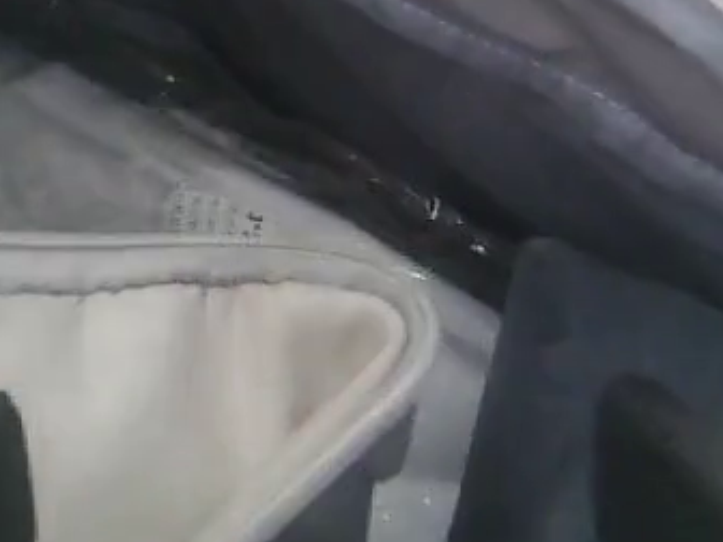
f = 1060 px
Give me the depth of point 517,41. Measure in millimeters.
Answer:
236 mm
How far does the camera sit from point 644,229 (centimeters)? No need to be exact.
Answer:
24 cm
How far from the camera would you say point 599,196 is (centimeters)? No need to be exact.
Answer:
25 cm
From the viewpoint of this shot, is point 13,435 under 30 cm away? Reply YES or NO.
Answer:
YES
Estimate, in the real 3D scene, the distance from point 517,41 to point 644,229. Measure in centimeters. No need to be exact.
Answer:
5 cm
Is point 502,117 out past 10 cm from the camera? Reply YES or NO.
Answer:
YES
